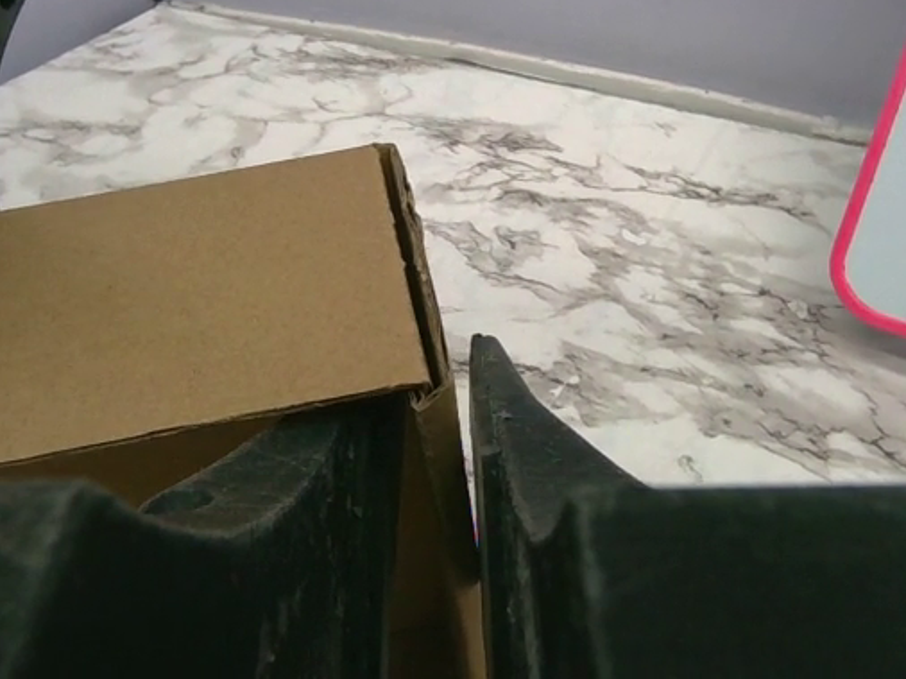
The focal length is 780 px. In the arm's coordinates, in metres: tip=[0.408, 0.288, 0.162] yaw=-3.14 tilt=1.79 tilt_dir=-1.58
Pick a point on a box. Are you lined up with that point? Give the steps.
Box: pixel (70, 339)
Where the gripper would land, going straight down: (435, 352)
Error right in the picture ≈ -0.044 m
Error up in the picture ≈ -0.032 m
Picture right, in the arm's axes = (cos(yaw), sin(yaw)) = (cos(-3.14), sin(-3.14)) = (-1.000, -0.002)
Picture up, in the arm's axes = (-sin(yaw), cos(yaw)) = (0.002, -1.000)
Move = error right * picture right + error up * picture up = -0.044 * (-1.000, -0.002) + (-0.032) * (0.002, -1.000) = (0.044, 0.032) m
New position = tip + move = (0.408, 0.288) + (0.044, 0.032) = (0.452, 0.320) m
Length of the move = sqrt(0.044^2 + 0.032^2) = 0.054 m
Lined up (within 0.02 m)? 0.054 >= 0.02, so no
